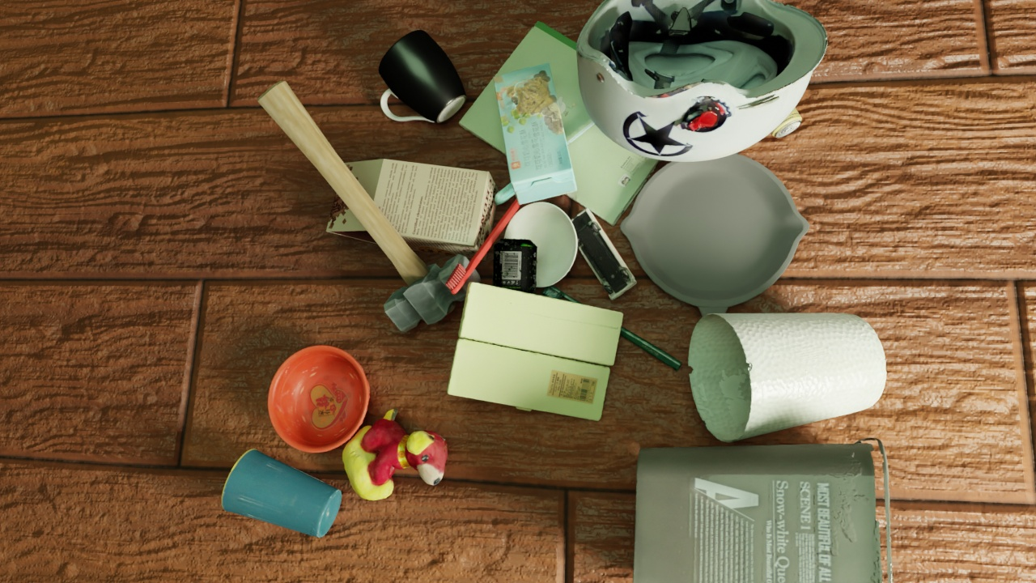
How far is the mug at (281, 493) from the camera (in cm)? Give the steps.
Edge pixels: (228, 475), (338, 512)
Actual size across the view: about 13.9 cm
Apparent size = sqrt((338 - 228)^2 + (512 - 475)^2) = 116 px
Focal length: about 740 px
Depth = focal length * actual size / apparent size = 740 * 13.9 / 116 = 88.7 cm
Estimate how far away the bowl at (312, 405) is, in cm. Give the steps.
Edge pixels: (318, 345), (318, 453)
Actual size across the view: about 13.3 cm
Apparent size = 453 - 345 = 108 px
Depth = focal length * actual size / apparent size = 740 * 13.3 / 108 = 91.1 cm
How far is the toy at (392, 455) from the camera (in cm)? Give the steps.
Edge pixels: (342, 454), (447, 454)
Actual size across the view: about 12.7 cm
Apparent size = 447 - 342 = 105 px
Depth = focal length * actual size / apparent size = 740 * 12.7 / 105 = 89.5 cm
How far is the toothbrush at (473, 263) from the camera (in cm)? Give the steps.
Edge pixels: (517, 200), (449, 290)
Actual size across the view: about 13.6 cm
Apparent size = sqrt((517 - 449)^2 + (290 - 200)^2) = 113 px
Depth = focal length * actual size / apparent size = 740 * 13.6 / 113 = 89.1 cm
